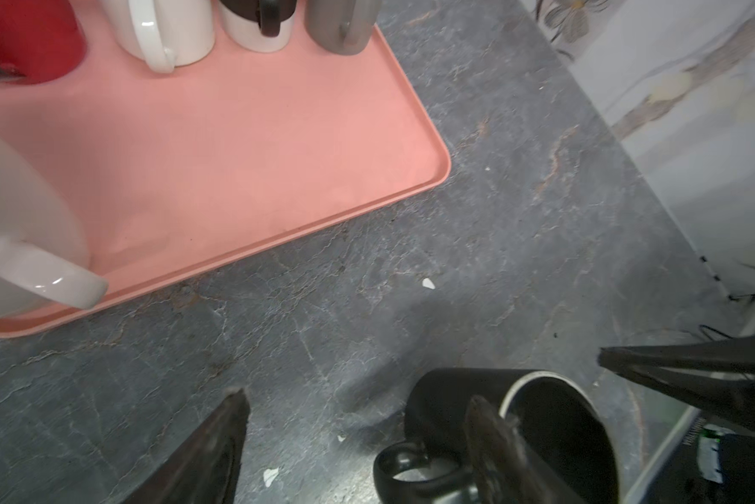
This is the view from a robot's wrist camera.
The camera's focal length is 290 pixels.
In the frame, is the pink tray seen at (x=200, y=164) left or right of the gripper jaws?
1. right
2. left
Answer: 2. left
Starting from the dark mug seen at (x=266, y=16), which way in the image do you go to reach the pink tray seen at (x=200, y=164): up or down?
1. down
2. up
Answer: 1. down
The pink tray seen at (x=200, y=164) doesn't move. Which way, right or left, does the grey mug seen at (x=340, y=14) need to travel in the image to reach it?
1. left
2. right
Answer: 1. left
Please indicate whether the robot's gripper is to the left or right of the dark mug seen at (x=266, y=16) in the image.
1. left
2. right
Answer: 2. right
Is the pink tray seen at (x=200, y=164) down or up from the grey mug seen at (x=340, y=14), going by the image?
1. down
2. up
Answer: 1. down
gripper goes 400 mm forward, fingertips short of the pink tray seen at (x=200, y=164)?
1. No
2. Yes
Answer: 1. No
